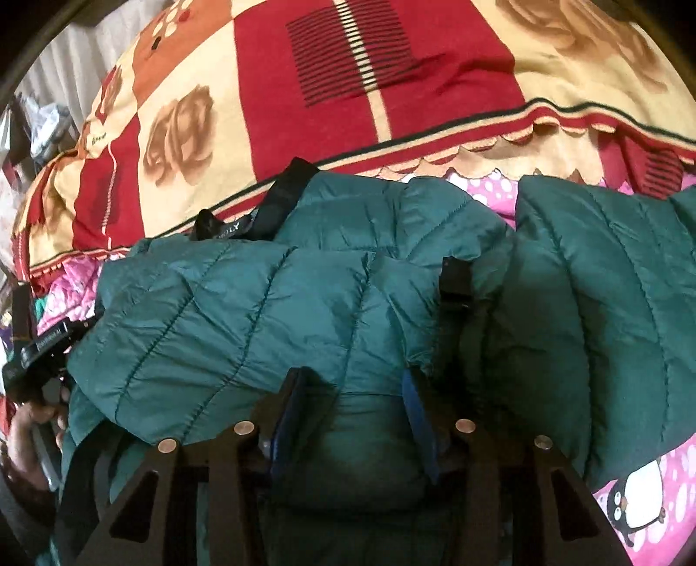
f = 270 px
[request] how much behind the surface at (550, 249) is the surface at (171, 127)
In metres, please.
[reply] 0.169m.
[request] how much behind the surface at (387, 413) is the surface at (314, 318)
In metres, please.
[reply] 0.025m.
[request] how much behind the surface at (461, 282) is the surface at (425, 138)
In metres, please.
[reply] 0.077m.
